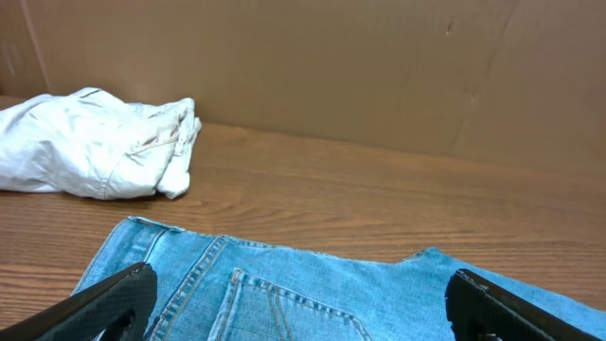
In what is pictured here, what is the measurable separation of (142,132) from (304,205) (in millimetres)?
242

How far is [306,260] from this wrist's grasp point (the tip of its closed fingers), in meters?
0.227

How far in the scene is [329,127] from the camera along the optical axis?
2.025 ft

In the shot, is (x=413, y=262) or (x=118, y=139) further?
(x=118, y=139)

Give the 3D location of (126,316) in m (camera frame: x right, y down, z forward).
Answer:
(-0.047, 0.038, 0.080)

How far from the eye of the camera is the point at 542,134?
63.7cm

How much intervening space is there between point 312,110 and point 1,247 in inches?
18.60

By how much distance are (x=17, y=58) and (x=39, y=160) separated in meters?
0.340

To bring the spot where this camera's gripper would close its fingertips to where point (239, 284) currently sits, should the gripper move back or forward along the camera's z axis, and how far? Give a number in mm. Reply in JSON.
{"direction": "forward", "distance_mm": 180}

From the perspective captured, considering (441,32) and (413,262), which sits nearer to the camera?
(413,262)

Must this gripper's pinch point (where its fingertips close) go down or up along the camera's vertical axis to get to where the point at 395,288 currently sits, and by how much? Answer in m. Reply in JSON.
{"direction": "down", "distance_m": 0.083}

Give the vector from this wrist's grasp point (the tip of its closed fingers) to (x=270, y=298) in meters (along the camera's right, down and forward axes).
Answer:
(-0.030, 0.077, 0.172)

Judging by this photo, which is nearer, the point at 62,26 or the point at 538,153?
the point at 62,26

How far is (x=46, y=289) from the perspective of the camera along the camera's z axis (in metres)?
0.254

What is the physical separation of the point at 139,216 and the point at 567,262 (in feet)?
1.771

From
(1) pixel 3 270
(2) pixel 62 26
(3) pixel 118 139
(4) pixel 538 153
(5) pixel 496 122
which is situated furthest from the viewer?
(4) pixel 538 153

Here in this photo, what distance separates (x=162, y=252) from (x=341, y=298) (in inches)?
6.98

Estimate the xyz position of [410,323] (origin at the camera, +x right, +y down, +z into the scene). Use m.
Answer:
(0.095, 0.137, 0.276)

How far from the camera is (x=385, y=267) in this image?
1.070ft

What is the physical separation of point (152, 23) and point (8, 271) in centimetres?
41.6

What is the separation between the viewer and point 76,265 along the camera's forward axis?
0.278m

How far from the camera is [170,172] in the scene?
1.270ft

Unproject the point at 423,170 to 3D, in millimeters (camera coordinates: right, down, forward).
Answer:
(222, -3, 575)

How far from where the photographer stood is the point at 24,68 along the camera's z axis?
54.8 centimetres

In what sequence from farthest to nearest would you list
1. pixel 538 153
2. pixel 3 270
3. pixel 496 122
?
pixel 538 153
pixel 496 122
pixel 3 270

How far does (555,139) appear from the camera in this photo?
2.109 ft

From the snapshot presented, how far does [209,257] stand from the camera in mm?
300
